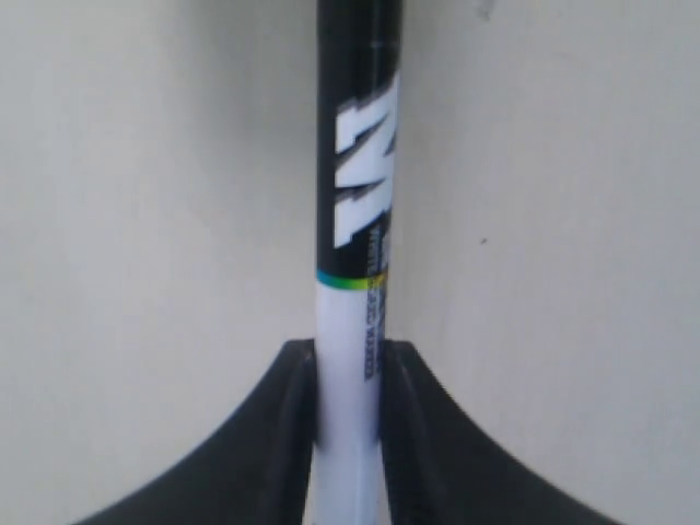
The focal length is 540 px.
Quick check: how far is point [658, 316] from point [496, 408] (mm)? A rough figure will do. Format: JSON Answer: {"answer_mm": 53}
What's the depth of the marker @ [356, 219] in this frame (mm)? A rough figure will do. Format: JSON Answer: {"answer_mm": 88}
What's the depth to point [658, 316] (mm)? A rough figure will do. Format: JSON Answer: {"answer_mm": 144}
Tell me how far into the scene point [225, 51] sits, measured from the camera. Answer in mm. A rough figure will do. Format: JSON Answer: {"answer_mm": 137}
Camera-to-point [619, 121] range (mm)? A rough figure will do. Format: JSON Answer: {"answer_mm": 127}
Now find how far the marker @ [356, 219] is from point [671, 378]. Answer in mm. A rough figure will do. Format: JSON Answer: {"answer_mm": 115}
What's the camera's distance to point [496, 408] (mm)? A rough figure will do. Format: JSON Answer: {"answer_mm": 165}
